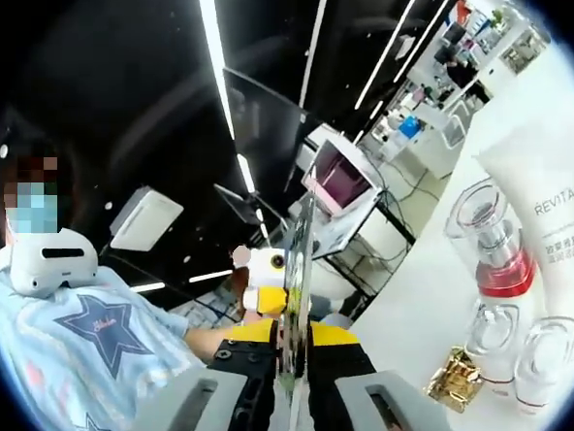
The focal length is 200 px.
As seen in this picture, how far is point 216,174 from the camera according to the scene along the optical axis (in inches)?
113.91

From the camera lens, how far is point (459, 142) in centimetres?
140.2

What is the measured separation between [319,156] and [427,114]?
1.894 metres

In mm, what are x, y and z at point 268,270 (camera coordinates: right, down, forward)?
(-27, 77, 279)

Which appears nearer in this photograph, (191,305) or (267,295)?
(267,295)

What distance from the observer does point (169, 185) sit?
93.81 inches

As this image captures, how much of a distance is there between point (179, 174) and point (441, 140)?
3.342m

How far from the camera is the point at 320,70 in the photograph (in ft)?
9.264

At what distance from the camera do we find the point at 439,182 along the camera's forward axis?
229.4 cm

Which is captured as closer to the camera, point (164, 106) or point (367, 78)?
point (164, 106)

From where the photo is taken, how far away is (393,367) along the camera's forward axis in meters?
0.189

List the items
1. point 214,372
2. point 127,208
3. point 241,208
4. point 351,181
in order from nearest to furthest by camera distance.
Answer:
point 214,372
point 351,181
point 241,208
point 127,208

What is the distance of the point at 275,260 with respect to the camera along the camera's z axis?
28.8 centimetres

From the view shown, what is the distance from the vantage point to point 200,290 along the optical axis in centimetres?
436.1

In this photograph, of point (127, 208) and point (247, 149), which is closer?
point (247, 149)

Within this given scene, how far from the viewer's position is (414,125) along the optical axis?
87.03 inches

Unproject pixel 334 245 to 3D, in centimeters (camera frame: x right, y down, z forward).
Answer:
(14.2, 8.7, 59.1)

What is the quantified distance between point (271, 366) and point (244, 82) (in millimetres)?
681

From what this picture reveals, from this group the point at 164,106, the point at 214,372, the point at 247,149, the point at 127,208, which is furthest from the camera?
the point at 127,208

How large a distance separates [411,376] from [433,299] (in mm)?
125

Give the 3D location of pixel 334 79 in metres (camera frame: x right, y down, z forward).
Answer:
(0.886, -2.618, 3.210)

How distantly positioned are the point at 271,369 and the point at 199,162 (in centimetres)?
281.8

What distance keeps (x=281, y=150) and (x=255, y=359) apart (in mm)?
749
